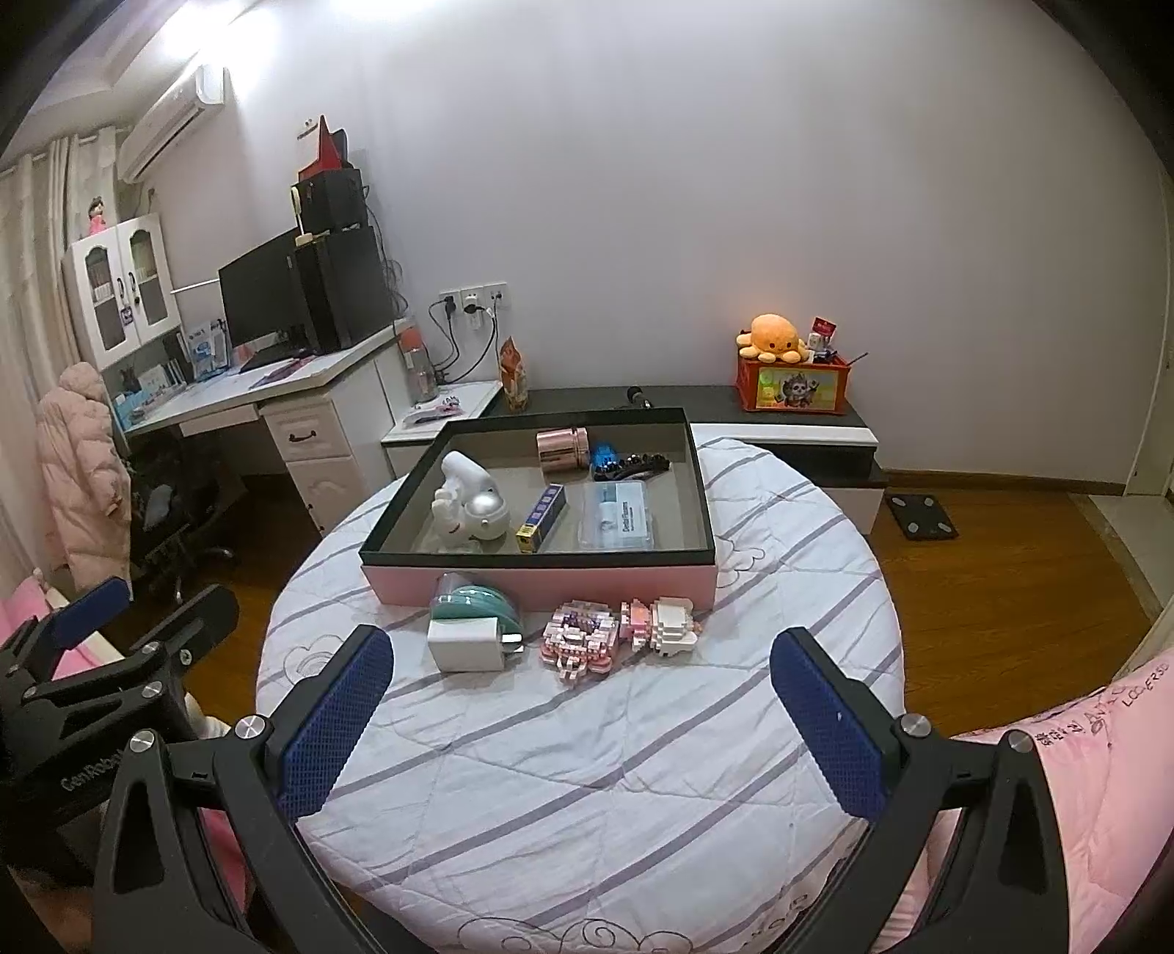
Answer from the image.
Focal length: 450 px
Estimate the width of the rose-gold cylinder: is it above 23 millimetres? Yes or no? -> Yes.
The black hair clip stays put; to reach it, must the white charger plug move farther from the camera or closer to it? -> farther
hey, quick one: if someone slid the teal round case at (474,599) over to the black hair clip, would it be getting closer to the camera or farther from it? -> farther
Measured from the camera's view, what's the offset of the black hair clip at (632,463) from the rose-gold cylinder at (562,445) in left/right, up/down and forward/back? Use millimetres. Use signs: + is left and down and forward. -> [-72, 20, -12]
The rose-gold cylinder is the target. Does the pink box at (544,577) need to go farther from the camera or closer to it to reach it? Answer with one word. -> farther
